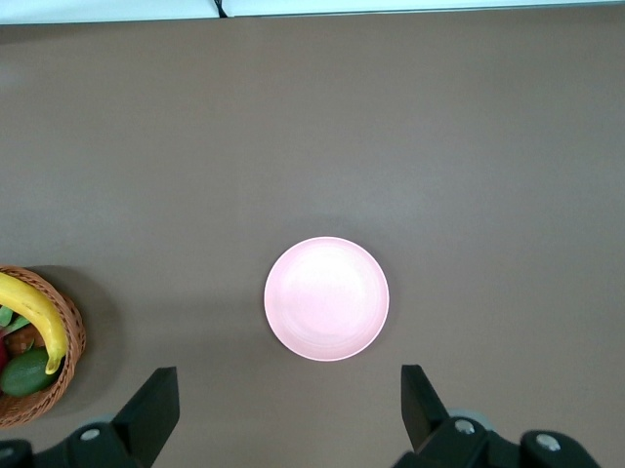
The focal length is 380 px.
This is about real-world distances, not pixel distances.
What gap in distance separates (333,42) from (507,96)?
0.302 metres

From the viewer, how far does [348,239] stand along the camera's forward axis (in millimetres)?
622

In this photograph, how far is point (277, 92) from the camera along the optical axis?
627 millimetres

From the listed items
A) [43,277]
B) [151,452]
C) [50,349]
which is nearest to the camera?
[151,452]

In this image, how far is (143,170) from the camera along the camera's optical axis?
0.628m

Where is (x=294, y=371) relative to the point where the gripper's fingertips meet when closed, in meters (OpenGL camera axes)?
(-0.023, -0.165, -0.457)

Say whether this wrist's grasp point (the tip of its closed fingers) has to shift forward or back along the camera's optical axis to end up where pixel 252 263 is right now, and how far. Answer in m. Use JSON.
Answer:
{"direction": "forward", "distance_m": 0.460}

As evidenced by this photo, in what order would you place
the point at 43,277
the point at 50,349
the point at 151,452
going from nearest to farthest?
the point at 151,452 → the point at 50,349 → the point at 43,277

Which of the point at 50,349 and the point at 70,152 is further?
the point at 70,152

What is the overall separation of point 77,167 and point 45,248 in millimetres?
147

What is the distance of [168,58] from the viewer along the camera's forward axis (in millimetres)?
631

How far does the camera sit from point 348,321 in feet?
2.016

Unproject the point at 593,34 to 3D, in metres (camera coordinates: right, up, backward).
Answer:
(0.461, 0.333, -0.621)

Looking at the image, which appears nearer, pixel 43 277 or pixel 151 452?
pixel 151 452

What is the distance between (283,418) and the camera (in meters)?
0.620

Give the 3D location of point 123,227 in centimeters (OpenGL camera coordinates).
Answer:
(-31.9, 1.3, -62.7)

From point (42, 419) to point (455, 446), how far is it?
2.511ft

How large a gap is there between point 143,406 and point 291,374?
1.745 ft

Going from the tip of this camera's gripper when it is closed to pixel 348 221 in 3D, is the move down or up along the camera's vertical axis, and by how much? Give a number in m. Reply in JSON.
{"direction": "up", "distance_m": 0.082}

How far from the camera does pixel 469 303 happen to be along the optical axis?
61.8 cm

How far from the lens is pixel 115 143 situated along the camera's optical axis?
2.066ft

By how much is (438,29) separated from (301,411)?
67.5cm

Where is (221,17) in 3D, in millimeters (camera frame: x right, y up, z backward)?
(-158, 369, -632)

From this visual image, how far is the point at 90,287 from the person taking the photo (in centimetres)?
62.7

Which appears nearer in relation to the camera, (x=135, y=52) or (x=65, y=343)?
(x=65, y=343)

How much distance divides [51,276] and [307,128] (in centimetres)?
49.6

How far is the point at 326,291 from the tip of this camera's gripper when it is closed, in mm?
454
